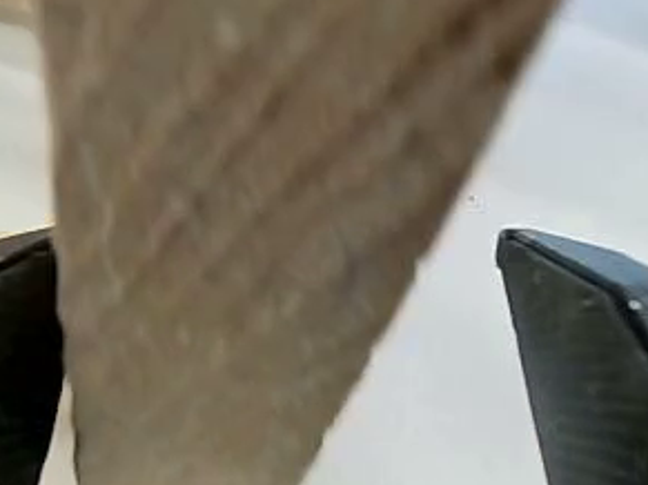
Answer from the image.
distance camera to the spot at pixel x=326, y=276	6.7 cm
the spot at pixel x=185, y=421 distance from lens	8.0 cm
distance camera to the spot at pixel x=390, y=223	6.4 cm
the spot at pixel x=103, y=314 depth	7.1 cm
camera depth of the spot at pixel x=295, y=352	7.4 cm
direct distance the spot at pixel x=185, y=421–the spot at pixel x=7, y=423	1.9 cm
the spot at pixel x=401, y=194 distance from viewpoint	6.2 cm
